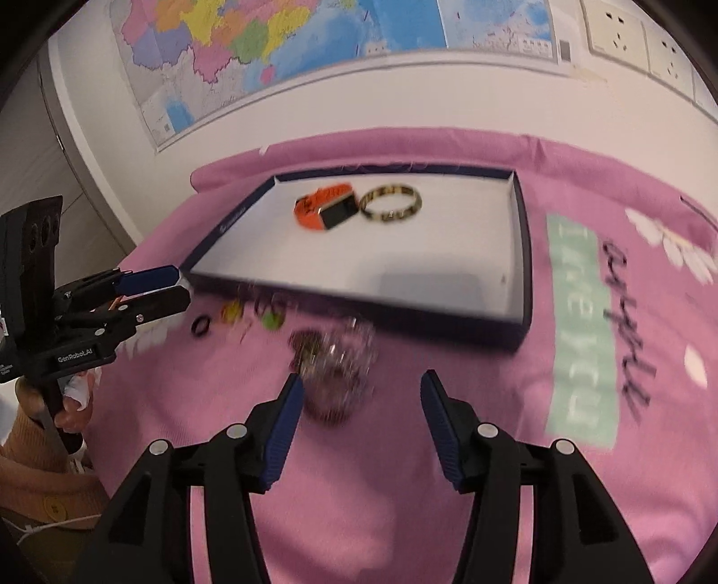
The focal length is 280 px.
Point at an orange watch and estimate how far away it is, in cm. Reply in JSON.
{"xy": [327, 207], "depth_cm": 23.7}
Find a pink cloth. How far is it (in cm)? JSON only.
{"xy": [362, 503], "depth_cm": 10.9}
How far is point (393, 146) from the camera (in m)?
0.321
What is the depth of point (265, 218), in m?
0.298
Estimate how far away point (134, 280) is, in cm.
17.0
